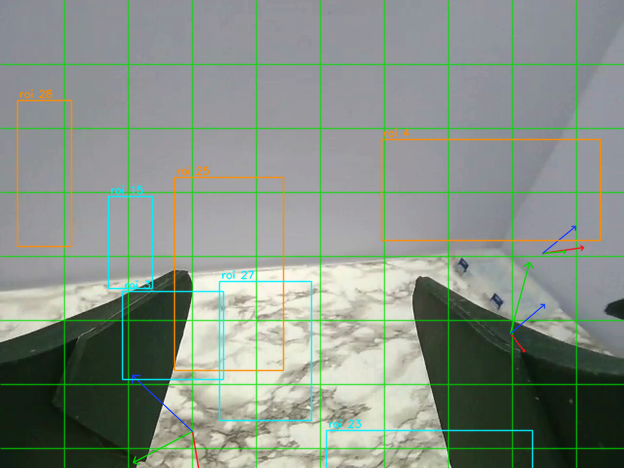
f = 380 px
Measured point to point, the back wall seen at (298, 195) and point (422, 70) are 30.5 centimeters apart.
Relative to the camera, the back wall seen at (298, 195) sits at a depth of 71.6 centimeters.
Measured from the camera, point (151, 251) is 67.7 centimeters away.
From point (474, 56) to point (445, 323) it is 69.7 centimeters.
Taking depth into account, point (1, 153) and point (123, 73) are 19.8 centimeters apart.
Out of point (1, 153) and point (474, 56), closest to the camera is point (1, 153).
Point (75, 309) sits 61.1 centimeters from the camera.
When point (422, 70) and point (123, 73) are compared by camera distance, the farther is point (422, 70).
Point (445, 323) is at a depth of 11.1 centimeters.
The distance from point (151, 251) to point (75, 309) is 14.9 centimeters.
